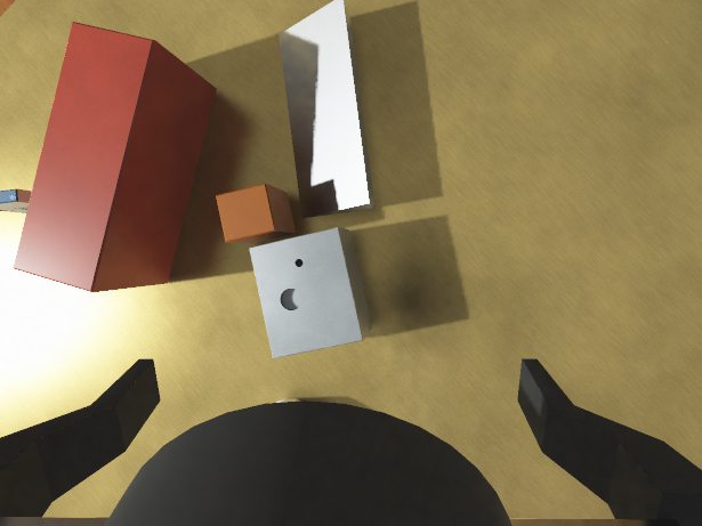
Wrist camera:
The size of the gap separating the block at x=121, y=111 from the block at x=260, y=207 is 39 mm.
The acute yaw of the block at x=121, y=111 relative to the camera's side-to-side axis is 75°.
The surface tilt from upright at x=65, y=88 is 90°.
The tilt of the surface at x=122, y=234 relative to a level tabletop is 90°.
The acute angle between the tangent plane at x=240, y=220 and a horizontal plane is 0°.
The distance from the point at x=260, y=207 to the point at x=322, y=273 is 54 mm.
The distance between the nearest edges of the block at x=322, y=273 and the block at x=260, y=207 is 6 mm.
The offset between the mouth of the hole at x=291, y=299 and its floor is 4 mm.
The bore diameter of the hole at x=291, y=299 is 13 mm.
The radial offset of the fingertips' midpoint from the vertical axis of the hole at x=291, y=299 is 54 mm.
